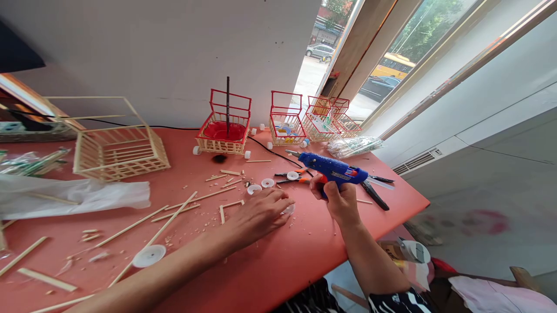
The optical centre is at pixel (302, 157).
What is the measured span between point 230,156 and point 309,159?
29.5 cm

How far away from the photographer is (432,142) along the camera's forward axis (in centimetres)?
49.1

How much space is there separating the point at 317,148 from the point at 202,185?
0.382m

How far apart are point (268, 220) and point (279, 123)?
0.385m

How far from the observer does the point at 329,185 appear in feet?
0.663

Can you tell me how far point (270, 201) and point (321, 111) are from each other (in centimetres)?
60.7

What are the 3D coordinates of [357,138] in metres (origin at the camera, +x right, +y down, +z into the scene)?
(0.212, -0.098, 0.535)

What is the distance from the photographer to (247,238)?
0.674 ft

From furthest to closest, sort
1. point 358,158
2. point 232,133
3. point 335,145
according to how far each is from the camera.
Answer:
point 358,158, point 335,145, point 232,133

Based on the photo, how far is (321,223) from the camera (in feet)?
1.036

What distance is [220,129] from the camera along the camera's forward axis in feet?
1.273

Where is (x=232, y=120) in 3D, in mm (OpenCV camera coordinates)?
(-213, -154, 423)

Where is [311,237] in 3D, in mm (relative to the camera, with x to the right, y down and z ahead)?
(19, 219, 291)

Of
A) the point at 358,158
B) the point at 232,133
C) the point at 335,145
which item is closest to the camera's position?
the point at 232,133

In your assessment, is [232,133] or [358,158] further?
[358,158]

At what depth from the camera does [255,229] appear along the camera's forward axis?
0.212 metres

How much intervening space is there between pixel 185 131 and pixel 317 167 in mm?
426

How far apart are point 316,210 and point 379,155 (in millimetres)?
510

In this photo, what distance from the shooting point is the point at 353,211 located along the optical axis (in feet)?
0.754

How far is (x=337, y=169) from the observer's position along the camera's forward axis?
0.191 metres

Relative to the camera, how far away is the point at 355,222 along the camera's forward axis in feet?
0.767
